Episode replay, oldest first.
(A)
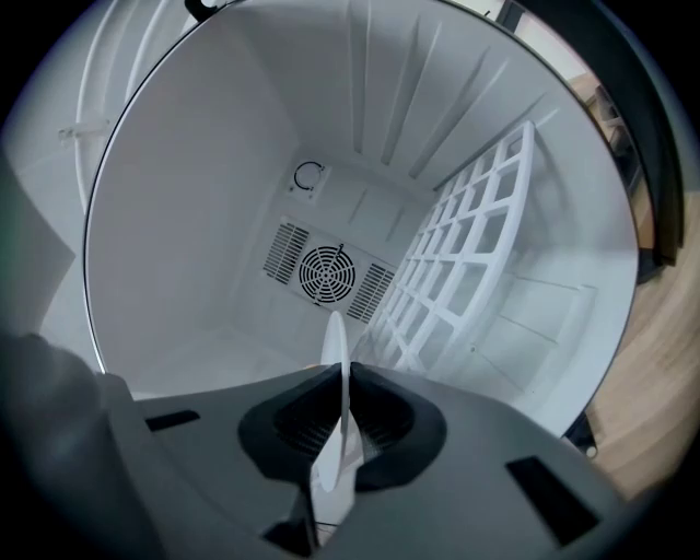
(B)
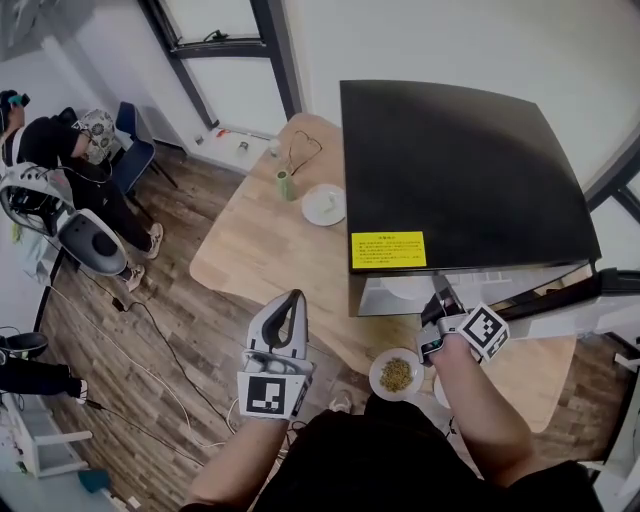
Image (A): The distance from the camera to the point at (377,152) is 0.17m.
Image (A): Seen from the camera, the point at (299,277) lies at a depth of 0.24m.
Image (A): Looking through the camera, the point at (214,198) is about 0.14m away.
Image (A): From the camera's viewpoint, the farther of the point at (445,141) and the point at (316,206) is the point at (316,206).
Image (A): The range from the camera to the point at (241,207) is 0.18m.
